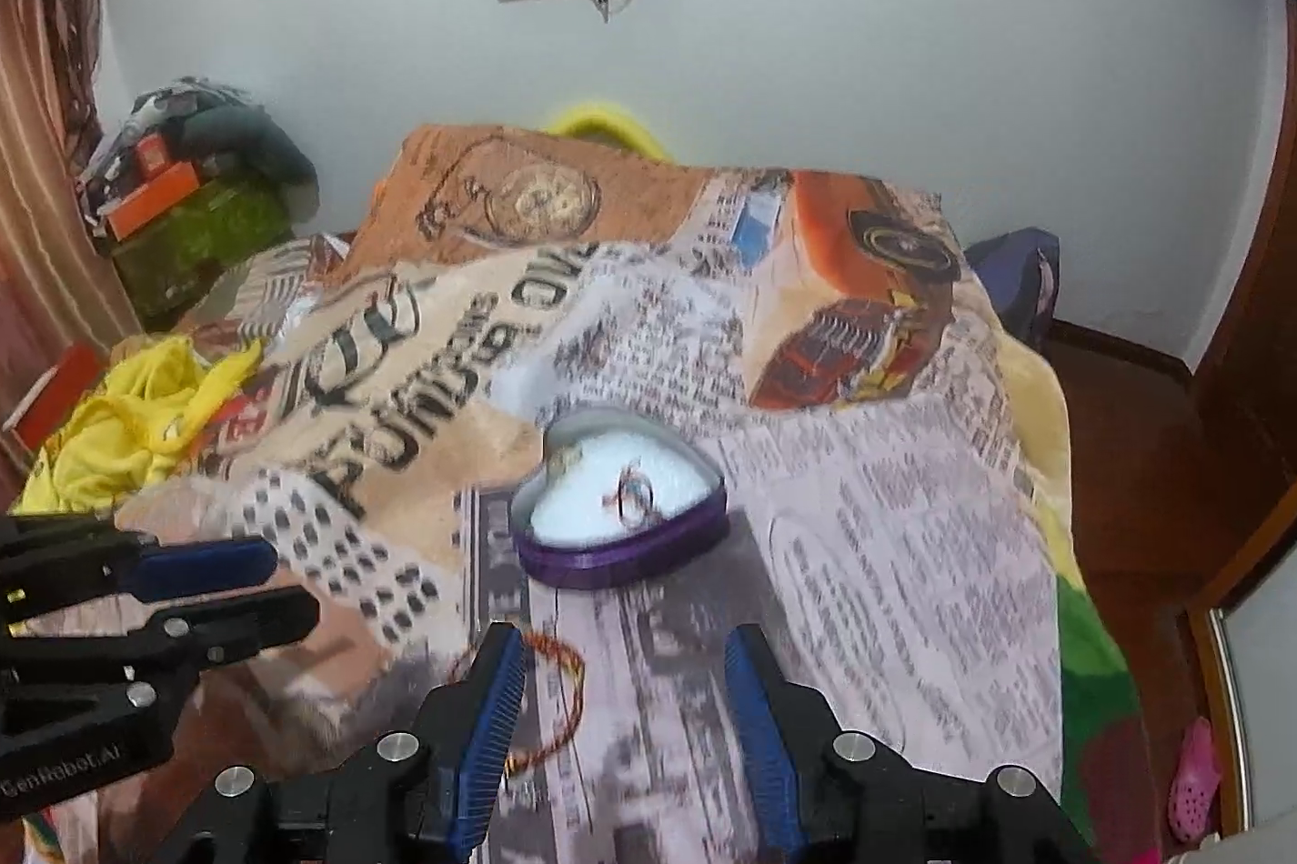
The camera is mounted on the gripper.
[request] Please work out how wide the purple heart-shaped box is. (in cm) Answer in JSON.
[reply] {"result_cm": 9.7}
[request] The printed bedspread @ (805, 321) or the purple heart-shaped box: which one is farther away from the camera? Answer in JSON.
[reply] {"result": "printed bedspread"}
